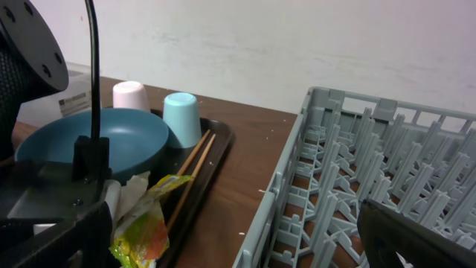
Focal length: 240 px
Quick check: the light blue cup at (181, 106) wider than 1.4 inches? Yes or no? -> yes
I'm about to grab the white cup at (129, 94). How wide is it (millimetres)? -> 58 millimetres
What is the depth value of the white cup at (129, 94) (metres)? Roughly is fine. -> 0.44 metres
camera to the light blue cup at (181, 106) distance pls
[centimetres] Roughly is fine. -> 40 centimetres
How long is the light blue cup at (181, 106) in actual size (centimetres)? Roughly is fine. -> 10 centimetres
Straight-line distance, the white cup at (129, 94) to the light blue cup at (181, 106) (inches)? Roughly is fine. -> 5 inches
